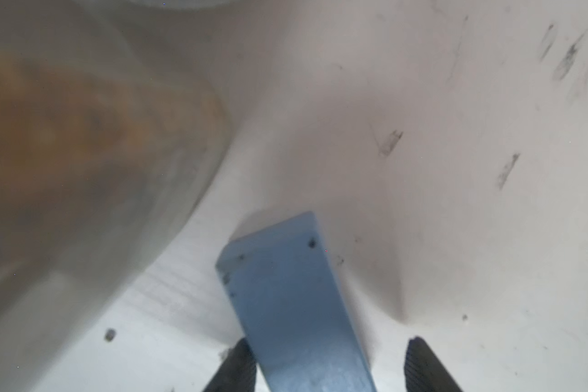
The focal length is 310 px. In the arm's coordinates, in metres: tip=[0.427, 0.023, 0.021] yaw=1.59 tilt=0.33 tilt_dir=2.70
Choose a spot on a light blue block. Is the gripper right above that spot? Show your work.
Light blue block: pixel (296, 327)
Spot straight below the gripper: (329, 352)
Gap right in the image ≈ -0.010 m
Gap up in the image ≈ 0.013 m
Image right, in the arm's axes = (cos(yaw), sin(yaw)) = (cos(1.59), sin(1.59)) = (-0.019, 1.000)
Image up, in the arm's axes = (-sin(yaw), cos(yaw)) = (-1.000, -0.019)
Move = gap right · image right + gap up · image up = -0.010 · (-0.019, 1.000) + 0.013 · (-1.000, -0.019) = (-0.013, -0.010) m
Target = tip + move = (0.427, 0.023) + (-0.013, -0.010) = (0.414, 0.013) m
Distance to move = √((-0.013)² + (-0.010)²) = 0.016 m
Lined up (within 0.02 m)? 0.016 < 0.02, so yes
